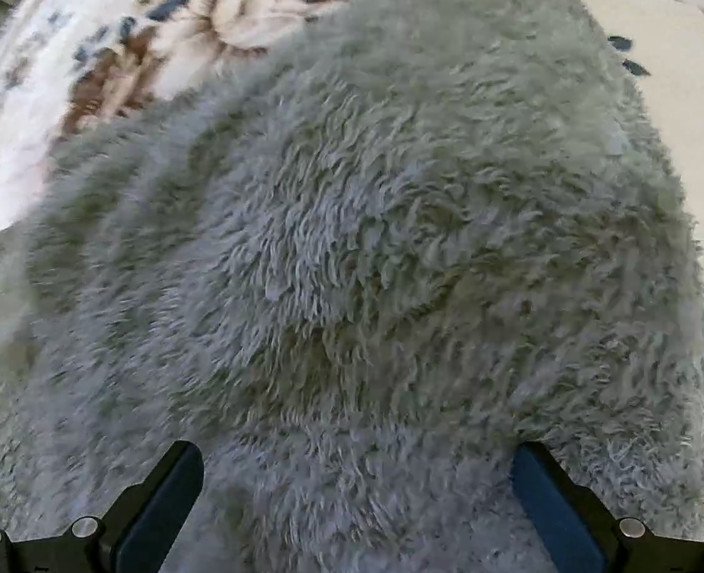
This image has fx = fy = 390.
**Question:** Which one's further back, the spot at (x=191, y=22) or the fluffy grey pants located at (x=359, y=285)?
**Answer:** The spot at (x=191, y=22)

